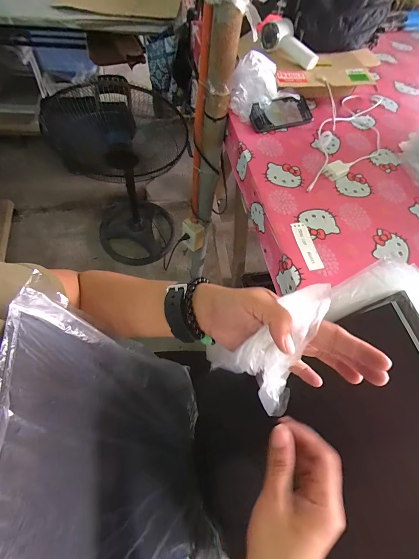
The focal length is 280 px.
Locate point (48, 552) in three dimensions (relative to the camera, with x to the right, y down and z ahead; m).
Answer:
(-0.109, 0.184, 0.188)

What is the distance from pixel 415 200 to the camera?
0.613 metres

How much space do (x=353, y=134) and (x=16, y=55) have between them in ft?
5.723

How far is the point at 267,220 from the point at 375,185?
0.896 feet

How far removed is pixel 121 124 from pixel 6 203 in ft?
2.794

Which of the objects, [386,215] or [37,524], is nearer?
[37,524]

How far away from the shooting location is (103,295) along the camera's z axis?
1.069 ft

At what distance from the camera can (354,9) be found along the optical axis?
683mm

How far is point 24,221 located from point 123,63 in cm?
95.8

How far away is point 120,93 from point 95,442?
90.9cm

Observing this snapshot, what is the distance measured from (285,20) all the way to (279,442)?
0.903 metres

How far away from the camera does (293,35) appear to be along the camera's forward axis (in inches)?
28.00

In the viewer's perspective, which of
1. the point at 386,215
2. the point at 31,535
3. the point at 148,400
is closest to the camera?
the point at 31,535

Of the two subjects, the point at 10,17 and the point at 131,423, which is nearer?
the point at 131,423

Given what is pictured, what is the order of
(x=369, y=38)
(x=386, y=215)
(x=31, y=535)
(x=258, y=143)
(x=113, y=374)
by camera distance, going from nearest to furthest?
(x=31, y=535), (x=113, y=374), (x=386, y=215), (x=258, y=143), (x=369, y=38)

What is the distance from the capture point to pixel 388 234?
561 mm

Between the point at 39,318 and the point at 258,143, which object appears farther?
the point at 258,143

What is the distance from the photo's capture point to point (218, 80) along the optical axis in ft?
1.990

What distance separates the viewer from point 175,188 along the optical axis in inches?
61.96

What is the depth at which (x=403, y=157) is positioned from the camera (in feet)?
2.191

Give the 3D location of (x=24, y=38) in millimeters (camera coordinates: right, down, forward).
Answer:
(-814, -1060, 1206)

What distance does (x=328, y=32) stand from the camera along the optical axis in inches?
27.78

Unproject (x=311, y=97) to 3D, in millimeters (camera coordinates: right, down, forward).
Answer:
(270, -483, 737)
